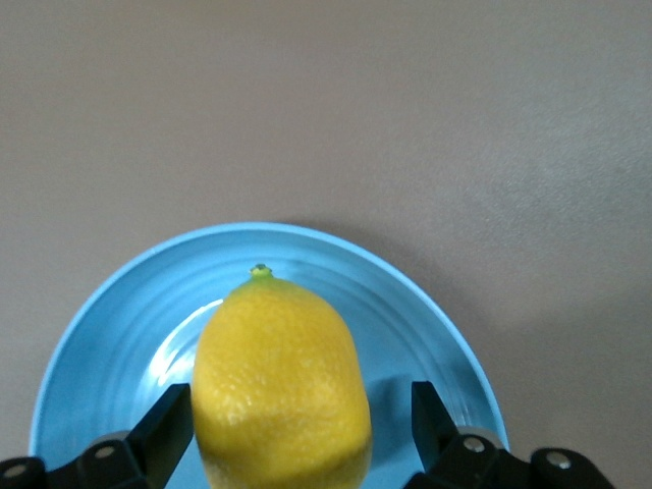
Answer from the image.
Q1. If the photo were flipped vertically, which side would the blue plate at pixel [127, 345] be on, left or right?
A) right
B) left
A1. B

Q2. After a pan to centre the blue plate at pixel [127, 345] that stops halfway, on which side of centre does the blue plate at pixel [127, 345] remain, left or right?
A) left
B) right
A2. A

